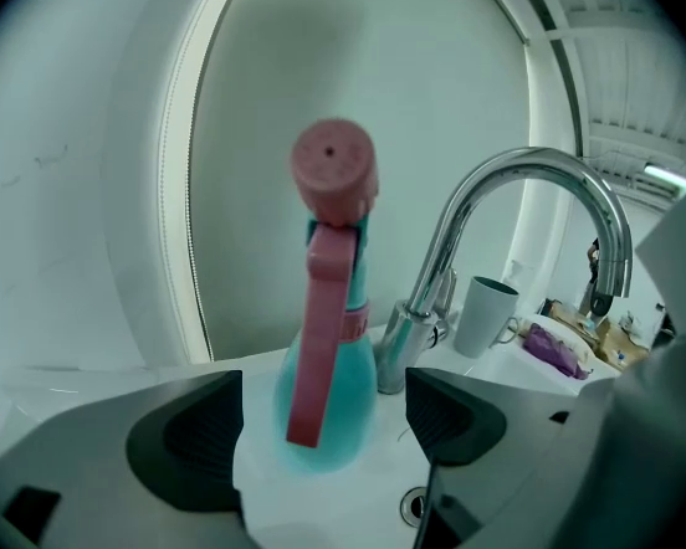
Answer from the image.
Find the distance between the faucet near (448, 230) and the camera. Report lengths in centimeters. Tell me briefly.
Approximately 14.0 cm.
how far the faucet near (448, 230) from the spot at pixel (445, 247)
Report lengths in centimeters. Tell me briefly.
About 1.5 cm, straight-line.
Please determine whether the spot at pixel (163, 285) is closer to the camera than the spot at pixel (198, 349). Yes or no?
yes
